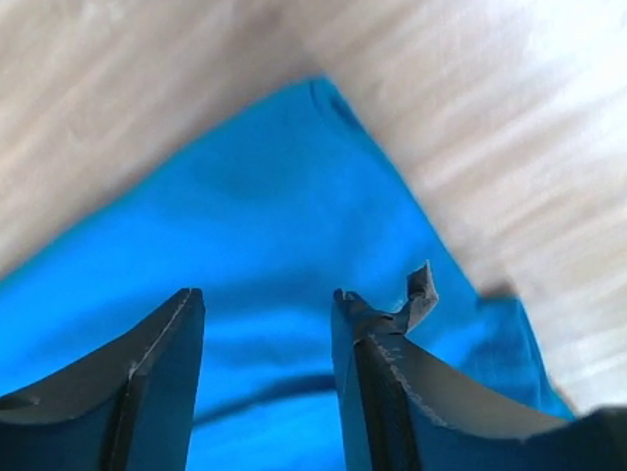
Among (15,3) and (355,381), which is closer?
(355,381)

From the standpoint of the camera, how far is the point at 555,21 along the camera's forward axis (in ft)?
0.47

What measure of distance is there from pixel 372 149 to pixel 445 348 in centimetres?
7.7

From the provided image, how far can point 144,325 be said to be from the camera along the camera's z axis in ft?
0.37

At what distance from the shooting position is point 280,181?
0.571 feet

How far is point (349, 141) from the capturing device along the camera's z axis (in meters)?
0.16

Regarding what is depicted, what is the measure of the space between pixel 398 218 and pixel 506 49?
5.5cm

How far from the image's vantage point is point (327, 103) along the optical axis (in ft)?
0.52

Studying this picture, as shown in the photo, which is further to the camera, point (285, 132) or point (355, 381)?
point (285, 132)

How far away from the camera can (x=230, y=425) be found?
23.1cm

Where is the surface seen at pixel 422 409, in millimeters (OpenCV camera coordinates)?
(14, 23, 75)

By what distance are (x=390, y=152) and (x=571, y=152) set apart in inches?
1.95

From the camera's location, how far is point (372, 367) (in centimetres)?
10.0

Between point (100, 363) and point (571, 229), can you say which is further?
point (571, 229)

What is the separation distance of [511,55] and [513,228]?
5.2 centimetres

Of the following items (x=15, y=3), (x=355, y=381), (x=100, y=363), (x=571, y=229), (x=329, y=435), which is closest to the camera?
(x=100, y=363)

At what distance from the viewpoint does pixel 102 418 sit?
0.07 meters

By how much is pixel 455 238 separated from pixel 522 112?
0.04 m

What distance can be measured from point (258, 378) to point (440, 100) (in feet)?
0.40

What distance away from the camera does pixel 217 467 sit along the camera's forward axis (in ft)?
0.81

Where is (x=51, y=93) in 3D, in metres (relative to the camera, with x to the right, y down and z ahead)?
(-0.079, -0.043, 0.166)

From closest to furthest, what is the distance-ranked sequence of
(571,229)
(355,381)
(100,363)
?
(100,363)
(355,381)
(571,229)

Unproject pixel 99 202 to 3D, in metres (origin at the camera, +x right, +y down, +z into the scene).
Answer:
(-0.071, -0.011, 0.185)
